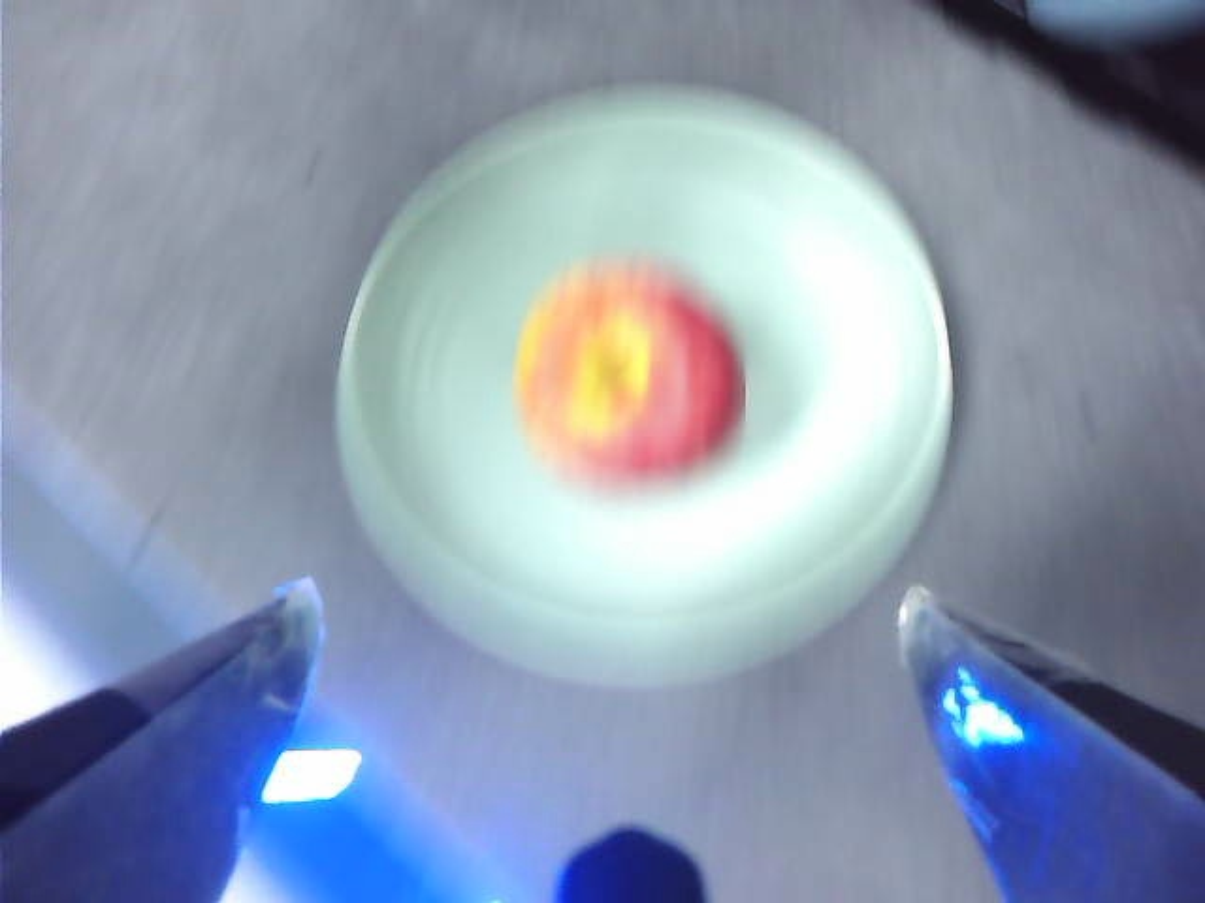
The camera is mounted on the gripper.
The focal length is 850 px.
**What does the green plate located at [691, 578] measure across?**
About 21.7 centimeters, judging by the image.

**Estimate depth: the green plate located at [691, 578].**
29.0 centimeters.

